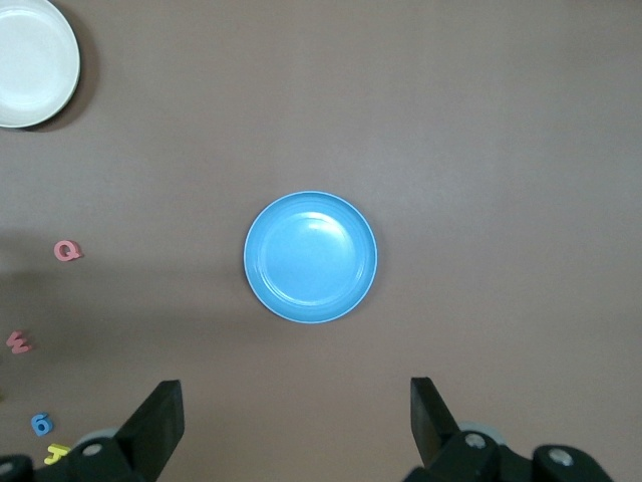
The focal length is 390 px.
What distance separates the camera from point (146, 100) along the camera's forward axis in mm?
584

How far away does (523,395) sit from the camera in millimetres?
613

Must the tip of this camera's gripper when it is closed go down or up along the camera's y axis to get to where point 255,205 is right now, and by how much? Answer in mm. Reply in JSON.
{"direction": "up", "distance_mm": 117}

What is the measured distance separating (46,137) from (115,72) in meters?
0.145

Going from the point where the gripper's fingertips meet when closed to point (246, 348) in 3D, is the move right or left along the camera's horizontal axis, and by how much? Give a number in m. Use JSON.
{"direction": "left", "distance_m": 0.110}

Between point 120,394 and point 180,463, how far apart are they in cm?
14.7

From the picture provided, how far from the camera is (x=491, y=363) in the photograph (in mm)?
609

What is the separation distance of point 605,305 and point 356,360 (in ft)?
1.313

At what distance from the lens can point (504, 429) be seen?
61.6cm

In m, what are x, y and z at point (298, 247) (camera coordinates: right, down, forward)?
(-0.038, 0.007, 0.590)

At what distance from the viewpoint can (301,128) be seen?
58.7 centimetres

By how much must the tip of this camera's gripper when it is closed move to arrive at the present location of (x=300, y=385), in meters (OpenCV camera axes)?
(-0.025, 0.165, 0.447)

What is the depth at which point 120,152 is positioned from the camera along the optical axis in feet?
1.932

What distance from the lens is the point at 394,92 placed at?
58.4 centimetres

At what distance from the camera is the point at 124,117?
1.922ft

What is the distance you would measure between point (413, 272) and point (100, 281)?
48.7 centimetres

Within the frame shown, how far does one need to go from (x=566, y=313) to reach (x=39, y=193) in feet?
2.756

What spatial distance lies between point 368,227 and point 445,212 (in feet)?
0.412

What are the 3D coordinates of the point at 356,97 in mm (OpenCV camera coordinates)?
(50, -218, 585)

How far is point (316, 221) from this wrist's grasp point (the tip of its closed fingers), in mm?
432

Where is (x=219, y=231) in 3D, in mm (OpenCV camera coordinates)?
(-160, -17, 596)

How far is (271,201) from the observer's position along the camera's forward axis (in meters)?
0.594
